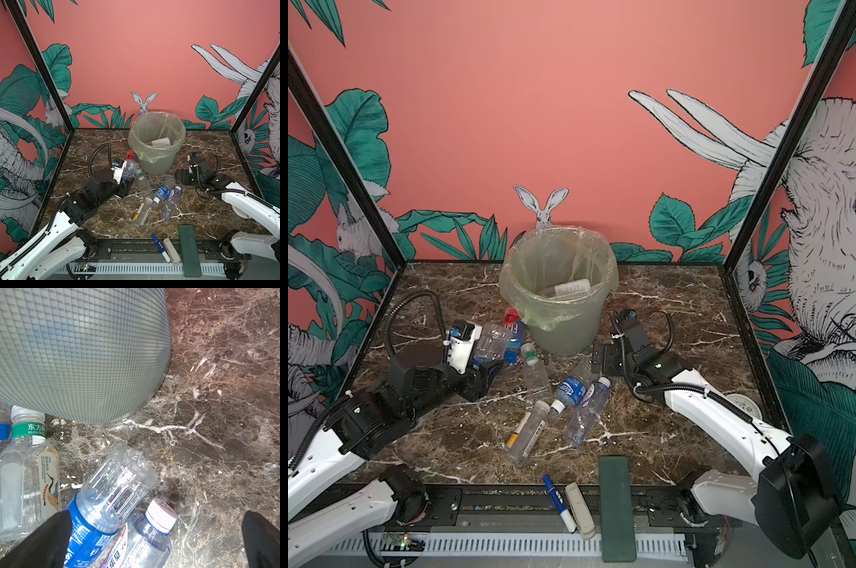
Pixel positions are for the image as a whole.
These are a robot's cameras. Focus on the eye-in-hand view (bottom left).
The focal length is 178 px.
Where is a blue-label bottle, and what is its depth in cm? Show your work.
Position in the image: (102, 511)
Endpoints: (77, 492), (122, 527)
Span in the image = sqrt((122 - 77)**2 + (527 - 492)**2) = 57 px
True span ~ 6.1 cm
Depth = focal length * true span / span in the image = 178 * 6.1 / 57 = 19.0 cm
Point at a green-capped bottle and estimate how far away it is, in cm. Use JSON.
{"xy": [25, 483], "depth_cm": 21.1}
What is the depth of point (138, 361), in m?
0.180
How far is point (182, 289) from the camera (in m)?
0.284
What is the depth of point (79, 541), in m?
0.176
